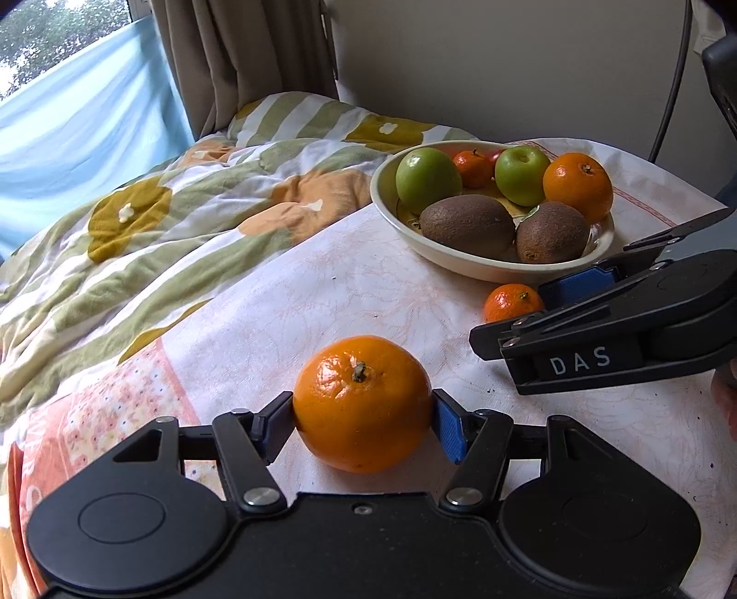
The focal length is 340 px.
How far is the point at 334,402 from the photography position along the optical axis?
0.123 meters

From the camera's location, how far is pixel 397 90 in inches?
40.09

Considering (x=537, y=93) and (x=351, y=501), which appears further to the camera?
(x=537, y=93)

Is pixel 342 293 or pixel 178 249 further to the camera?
pixel 178 249

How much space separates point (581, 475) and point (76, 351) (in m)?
0.705

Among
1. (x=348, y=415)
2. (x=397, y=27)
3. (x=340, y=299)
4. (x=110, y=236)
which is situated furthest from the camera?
(x=397, y=27)

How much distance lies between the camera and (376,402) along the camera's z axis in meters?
0.121

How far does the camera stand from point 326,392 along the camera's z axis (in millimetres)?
125

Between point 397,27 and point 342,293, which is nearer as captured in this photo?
point 342,293

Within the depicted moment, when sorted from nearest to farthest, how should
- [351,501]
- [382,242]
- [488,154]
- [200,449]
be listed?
[351,501]
[200,449]
[382,242]
[488,154]

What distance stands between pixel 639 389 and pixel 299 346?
0.714 ft

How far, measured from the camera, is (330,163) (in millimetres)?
692

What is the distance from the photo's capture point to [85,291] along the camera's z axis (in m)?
0.516

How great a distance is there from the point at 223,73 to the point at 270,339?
1.068m

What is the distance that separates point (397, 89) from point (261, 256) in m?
0.900

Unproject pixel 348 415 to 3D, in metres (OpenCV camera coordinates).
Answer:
(-0.005, 0.034, 0.120)

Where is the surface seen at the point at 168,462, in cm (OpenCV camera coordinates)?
(-4.8, 3.5, 7.0)

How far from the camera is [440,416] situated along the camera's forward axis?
124mm

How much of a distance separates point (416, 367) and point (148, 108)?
55.83 inches

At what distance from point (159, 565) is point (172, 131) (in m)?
1.463

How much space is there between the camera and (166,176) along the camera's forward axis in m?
0.676

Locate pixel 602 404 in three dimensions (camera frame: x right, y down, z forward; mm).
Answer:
(138, 49, 158)

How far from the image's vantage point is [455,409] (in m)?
0.114
